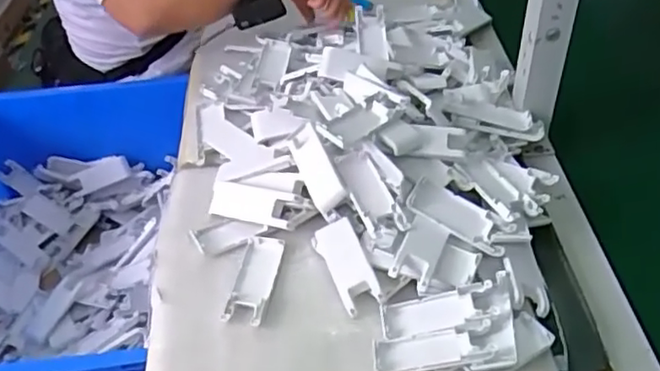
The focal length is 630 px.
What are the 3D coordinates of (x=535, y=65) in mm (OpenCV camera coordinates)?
(232, -136, 714)

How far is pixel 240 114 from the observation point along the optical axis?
79.7cm

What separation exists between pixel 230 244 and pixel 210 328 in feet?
0.317

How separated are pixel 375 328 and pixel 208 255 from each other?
19.2cm

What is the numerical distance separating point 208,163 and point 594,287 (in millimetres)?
443

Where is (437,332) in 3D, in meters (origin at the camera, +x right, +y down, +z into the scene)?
(0.096, 0.131, 0.562)

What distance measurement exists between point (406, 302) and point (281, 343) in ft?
0.401

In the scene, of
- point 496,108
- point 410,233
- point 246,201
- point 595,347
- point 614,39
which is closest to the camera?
point 595,347

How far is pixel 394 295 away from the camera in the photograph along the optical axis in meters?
0.599

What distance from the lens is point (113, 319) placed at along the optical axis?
0.851 m

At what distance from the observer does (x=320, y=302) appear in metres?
0.607

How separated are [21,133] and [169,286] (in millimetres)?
575

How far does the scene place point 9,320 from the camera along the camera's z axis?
92.1cm

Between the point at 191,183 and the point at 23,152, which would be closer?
the point at 191,183

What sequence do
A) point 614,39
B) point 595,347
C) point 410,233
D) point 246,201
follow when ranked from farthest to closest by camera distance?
point 614,39
point 246,201
point 410,233
point 595,347

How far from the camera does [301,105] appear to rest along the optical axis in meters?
0.723

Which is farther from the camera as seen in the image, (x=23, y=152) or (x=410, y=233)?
(x=23, y=152)

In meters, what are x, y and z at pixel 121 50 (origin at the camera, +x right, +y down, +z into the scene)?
(-0.344, -0.224, 1.047)

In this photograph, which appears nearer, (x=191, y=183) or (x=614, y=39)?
(x=191, y=183)

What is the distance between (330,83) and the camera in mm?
751

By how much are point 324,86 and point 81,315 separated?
0.473 metres

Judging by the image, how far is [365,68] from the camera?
728mm

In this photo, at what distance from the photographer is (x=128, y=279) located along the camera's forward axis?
2.972 ft
